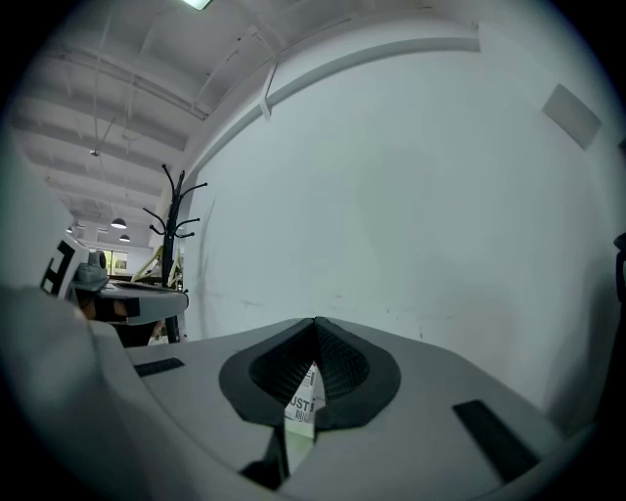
Q1. Can you tell how far the spot at (x=236, y=138) is from the camera, in inches?
A1. Somewhere near 33.5in.

Q2. Determine the distance from the spot at (x=362, y=320) to the spot at (x=236, y=138). (in inches)
A2. The distance is about 50.5in.

Q3. Of the spot at (x=296, y=271) and the spot at (x=371, y=261), which one is farther from the camera?
A3. The spot at (x=296, y=271), it's more distant.

